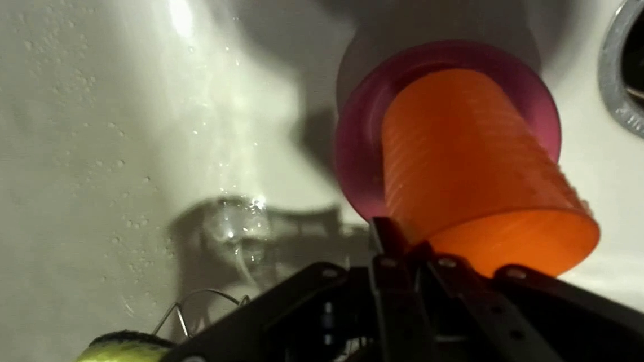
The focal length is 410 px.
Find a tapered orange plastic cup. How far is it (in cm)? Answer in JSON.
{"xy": [483, 198], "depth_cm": 13.5}
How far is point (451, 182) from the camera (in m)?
0.145
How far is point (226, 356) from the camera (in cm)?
8.8
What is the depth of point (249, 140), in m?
0.293
